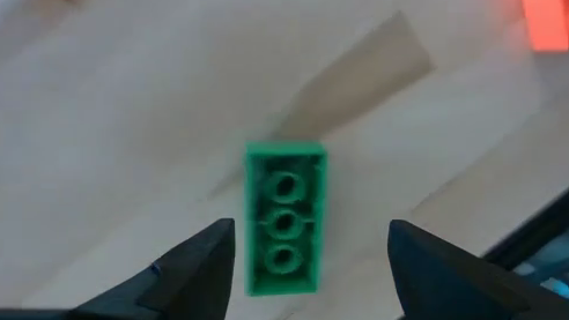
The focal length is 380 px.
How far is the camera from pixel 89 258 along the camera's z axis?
169 millimetres

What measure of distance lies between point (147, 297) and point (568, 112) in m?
0.215

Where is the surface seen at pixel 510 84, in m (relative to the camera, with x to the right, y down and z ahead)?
(0.108, -0.036, 0.179)

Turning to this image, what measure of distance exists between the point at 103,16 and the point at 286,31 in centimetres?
7.1

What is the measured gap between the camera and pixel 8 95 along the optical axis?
0.146 metres

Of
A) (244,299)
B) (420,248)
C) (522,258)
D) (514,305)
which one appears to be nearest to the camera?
(514,305)

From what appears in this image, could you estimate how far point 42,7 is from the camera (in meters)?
0.140

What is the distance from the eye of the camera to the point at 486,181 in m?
0.192

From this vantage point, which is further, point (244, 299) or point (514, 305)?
point (244, 299)

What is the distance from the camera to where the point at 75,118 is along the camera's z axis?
6.00 inches

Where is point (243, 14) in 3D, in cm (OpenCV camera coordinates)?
(-1.7, -5.8, 15.2)

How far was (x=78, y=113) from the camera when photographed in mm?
152

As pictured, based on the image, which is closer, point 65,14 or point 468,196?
point 65,14

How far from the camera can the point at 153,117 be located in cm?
15.7

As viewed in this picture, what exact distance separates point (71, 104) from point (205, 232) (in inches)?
3.81

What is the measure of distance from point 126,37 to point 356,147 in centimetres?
10.8

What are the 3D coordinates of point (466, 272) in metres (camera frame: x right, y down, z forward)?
(0.036, 0.022, 0.073)

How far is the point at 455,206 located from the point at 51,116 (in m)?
0.192

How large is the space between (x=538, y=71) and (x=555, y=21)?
3.0cm

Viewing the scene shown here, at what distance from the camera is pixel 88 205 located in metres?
0.163

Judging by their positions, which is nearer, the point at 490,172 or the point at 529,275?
the point at 490,172

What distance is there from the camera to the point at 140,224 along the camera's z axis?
0.554 ft

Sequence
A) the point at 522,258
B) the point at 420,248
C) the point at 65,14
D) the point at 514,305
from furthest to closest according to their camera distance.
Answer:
the point at 522,258, the point at 65,14, the point at 420,248, the point at 514,305
